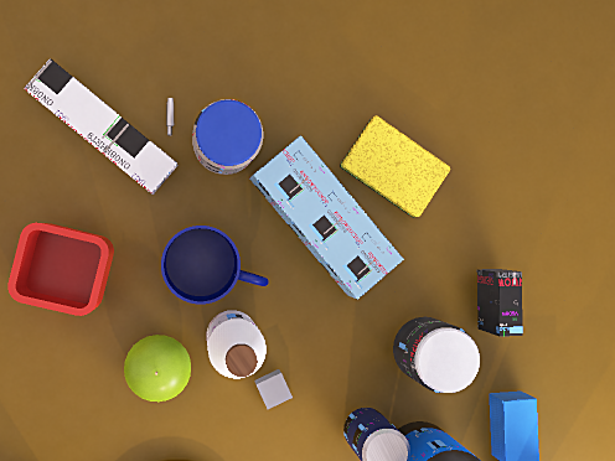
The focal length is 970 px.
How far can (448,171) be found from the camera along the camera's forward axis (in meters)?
1.15

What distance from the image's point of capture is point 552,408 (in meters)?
1.19

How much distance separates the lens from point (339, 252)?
1.09 meters

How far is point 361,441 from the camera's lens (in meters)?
1.05

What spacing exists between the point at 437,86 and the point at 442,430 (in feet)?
1.35

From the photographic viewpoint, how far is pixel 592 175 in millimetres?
1200

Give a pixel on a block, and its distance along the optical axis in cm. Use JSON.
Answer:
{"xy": [273, 389], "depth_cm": 112.1}

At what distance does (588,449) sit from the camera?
1199 millimetres

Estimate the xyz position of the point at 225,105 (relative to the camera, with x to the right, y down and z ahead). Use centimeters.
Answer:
(-8.7, -13.1, 102.6)

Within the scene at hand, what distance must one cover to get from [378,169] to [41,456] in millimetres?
513

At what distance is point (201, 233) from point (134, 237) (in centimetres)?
7.8

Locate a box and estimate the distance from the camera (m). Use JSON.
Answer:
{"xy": [326, 218], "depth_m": 1.086}

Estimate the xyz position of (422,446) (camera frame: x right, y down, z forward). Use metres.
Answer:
(0.126, 0.237, 1.063)

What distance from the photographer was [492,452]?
46.42 inches

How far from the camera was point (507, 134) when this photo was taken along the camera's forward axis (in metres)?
1.19
